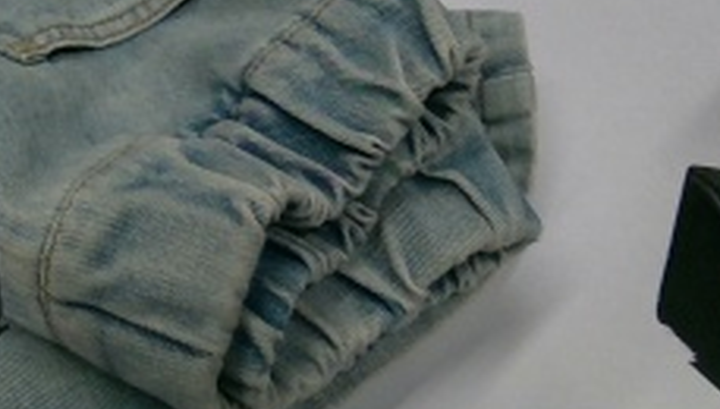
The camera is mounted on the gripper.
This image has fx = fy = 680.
Q1. Please report how much more distance separates the camera from the point at (655, 357) than from the gathered elastic waistband at pixel (240, 162). A rough figure will do. Say it as you would aloud.
A1. five centimetres

Q2. From the point at (655, 357), how far is the gathered elastic waistband at pixel (240, 162)? A rough figure will do. Say it as you would aloud.
A2. thirteen centimetres

Q3. From the camera, how far is the point at (158, 272)? A rough figure will do. Say it as you would aloud.
A3. thirteen centimetres

